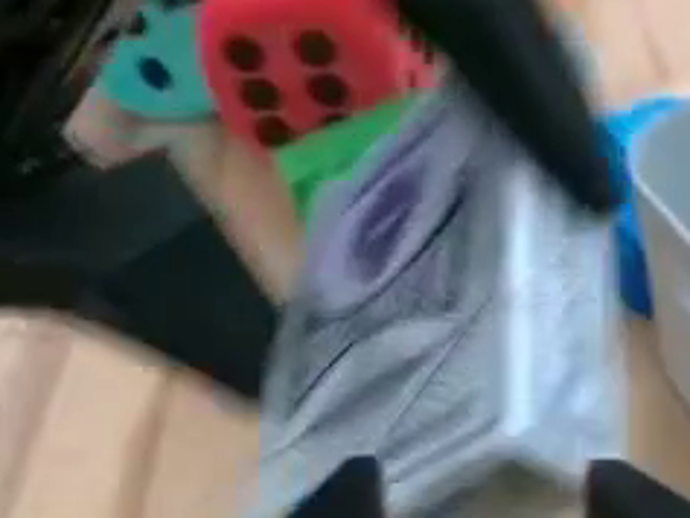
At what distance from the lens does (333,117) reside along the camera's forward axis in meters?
0.382

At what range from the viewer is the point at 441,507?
0.382ft

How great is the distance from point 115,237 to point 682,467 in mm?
177

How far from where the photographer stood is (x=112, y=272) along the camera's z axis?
0.176 metres

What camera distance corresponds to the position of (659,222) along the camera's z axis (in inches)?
9.26

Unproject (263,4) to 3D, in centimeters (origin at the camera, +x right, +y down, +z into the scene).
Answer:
(-2.9, -9.2, 35.5)

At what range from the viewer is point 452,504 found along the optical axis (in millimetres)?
116

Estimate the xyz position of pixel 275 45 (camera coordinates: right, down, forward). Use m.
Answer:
(-0.025, -0.079, 0.363)

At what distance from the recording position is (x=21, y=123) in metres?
0.173

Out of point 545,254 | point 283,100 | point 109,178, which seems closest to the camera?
point 545,254

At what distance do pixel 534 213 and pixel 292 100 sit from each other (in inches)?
10.16

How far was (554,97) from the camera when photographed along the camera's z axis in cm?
13.1

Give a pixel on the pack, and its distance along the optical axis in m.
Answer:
(441,359), 0.124 m

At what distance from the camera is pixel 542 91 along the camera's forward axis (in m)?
0.130

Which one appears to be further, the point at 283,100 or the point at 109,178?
the point at 283,100

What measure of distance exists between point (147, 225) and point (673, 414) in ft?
0.571
